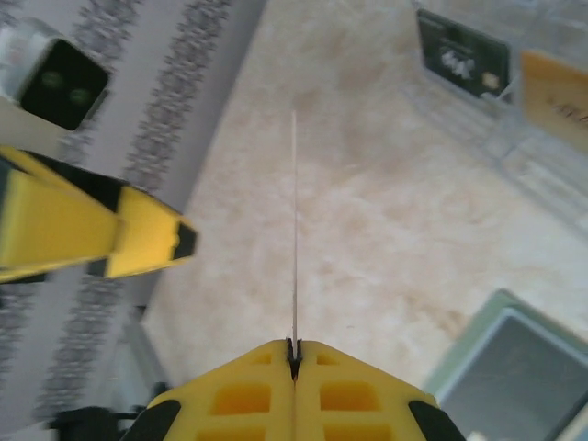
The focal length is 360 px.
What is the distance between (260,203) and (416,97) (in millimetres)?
229

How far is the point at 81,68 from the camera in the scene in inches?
7.54

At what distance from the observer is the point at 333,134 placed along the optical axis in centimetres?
39.9

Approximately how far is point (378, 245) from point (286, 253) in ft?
0.402

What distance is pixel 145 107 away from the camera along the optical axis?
0.618 m

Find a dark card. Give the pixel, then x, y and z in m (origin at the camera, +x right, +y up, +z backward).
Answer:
[464,55], at (0.112, 0.111, -0.236)

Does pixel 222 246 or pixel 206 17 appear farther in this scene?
pixel 206 17

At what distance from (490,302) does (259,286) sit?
0.256 m

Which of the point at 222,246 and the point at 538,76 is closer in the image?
the point at 538,76

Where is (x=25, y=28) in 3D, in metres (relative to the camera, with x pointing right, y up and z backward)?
(-0.136, 0.099, -0.181)

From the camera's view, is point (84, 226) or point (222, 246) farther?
point (222, 246)

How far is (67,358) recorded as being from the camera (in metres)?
0.662

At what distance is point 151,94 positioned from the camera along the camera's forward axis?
0.617m

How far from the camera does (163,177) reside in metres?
0.667

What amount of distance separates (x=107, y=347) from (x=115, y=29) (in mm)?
570

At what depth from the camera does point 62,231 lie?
130 mm

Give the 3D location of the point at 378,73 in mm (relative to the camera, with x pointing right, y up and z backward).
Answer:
(87, 155, -371)

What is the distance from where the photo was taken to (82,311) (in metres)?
0.653
